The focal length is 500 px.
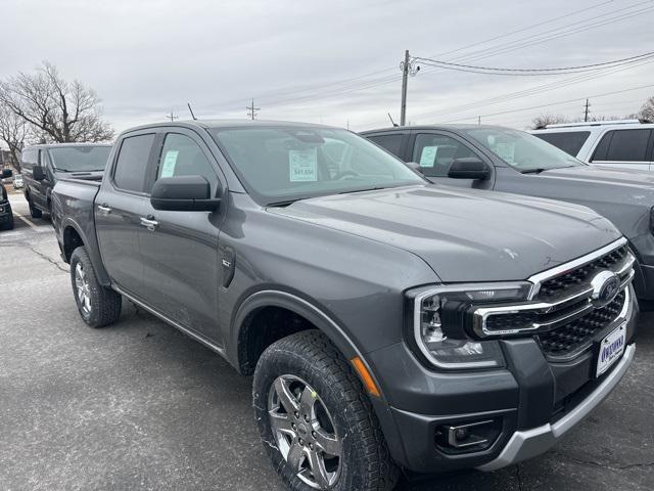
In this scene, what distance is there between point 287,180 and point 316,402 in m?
1.29

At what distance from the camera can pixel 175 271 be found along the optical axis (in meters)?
3.04

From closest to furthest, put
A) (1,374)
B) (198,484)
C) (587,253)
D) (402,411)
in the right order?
1. (402,411)
2. (587,253)
3. (198,484)
4. (1,374)

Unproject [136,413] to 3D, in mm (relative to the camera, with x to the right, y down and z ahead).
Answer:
(-1179, 1040, 3105)

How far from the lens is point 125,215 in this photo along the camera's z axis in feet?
11.9

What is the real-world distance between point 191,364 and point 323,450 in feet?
6.43

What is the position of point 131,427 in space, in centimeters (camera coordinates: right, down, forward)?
(-115, 107, 295)

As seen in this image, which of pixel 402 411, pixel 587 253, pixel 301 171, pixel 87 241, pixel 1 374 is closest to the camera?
pixel 402 411

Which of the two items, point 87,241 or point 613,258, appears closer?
point 613,258

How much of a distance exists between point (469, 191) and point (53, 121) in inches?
2272

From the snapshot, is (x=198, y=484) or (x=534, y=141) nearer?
(x=198, y=484)

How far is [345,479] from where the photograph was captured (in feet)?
6.45

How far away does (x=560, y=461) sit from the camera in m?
2.52

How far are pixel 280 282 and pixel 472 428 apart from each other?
0.95 metres

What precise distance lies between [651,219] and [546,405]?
2.62 m

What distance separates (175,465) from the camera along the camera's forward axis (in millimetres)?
2578

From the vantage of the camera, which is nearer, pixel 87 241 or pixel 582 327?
pixel 582 327

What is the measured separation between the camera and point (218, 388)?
3400 mm

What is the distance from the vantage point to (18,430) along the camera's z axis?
116 inches

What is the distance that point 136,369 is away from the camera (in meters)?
3.73

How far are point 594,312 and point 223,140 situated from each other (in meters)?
2.12

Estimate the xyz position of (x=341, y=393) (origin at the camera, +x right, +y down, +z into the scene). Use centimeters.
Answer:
(6, 57, 192)

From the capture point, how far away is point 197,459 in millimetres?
2627
